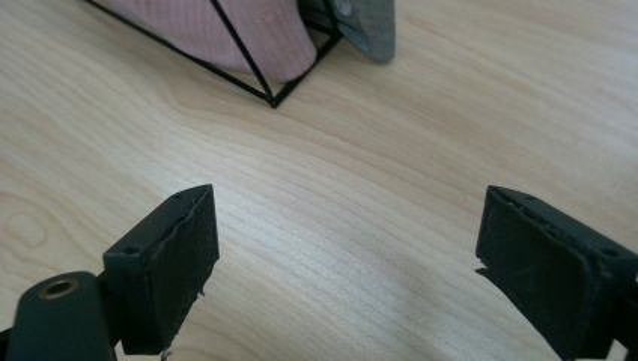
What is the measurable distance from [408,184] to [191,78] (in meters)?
0.137

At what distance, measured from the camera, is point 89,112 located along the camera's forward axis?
184 millimetres

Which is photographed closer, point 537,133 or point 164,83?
point 537,133

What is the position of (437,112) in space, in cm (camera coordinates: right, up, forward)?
(6.4, 3.7, 17.5)

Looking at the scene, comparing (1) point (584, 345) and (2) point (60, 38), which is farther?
(2) point (60, 38)

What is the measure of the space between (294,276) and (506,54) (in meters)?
0.176

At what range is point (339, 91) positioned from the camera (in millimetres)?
184

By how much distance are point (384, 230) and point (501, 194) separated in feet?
0.215

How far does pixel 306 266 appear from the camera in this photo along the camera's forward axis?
0.462 feet

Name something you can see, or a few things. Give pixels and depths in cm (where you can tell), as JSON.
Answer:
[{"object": "grey hat", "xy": [369, 26], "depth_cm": 17.5}, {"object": "pink hat", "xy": [224, 29]}]

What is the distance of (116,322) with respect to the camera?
0.064 meters

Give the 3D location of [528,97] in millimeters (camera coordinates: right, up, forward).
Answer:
(116, 46, 178)

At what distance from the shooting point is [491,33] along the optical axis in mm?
201

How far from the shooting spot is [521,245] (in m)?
0.079

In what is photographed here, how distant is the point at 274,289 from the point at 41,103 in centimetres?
17.6

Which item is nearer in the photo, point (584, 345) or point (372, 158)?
point (584, 345)

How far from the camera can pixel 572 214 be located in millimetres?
147

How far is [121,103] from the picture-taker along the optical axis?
0.609 ft
